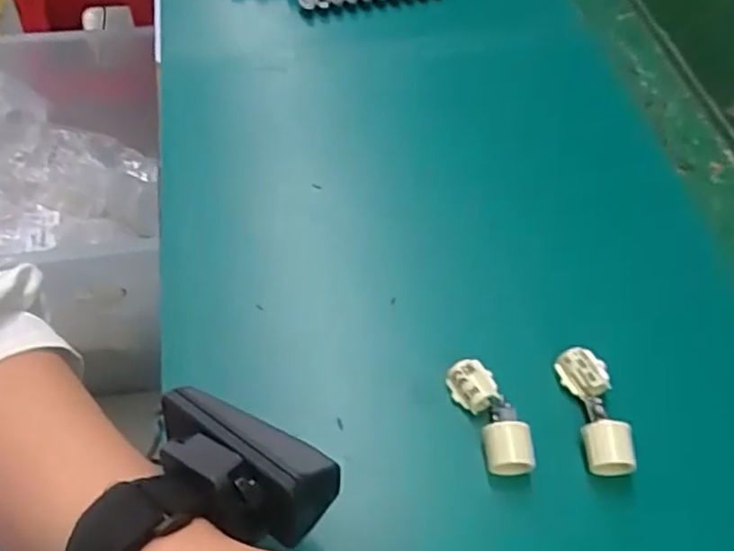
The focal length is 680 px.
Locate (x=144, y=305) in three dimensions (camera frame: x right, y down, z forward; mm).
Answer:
(-309, 42, 901)

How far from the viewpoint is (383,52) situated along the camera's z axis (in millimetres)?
502

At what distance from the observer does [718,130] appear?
0.459 meters

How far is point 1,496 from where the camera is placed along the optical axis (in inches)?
8.57

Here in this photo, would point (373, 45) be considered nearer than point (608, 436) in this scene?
No

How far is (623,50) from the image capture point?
49.5 cm

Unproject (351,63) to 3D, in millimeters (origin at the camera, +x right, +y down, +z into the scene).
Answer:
(-15, -152, 500)

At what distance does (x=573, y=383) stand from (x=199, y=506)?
0.188 meters

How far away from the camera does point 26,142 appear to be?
1.004 meters

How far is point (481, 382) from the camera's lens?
32.0 centimetres

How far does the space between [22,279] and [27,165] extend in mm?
793

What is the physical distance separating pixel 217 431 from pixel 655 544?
210mm

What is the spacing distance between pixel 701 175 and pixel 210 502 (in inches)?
13.86

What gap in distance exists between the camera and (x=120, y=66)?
104.2 centimetres

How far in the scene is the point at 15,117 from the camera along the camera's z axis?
1.046m

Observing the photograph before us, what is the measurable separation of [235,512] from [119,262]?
25.53 inches

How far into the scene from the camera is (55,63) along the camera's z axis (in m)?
1.061

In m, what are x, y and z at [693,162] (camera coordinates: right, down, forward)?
(0.194, -0.067, 0.435)

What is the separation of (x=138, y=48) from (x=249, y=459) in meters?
0.943
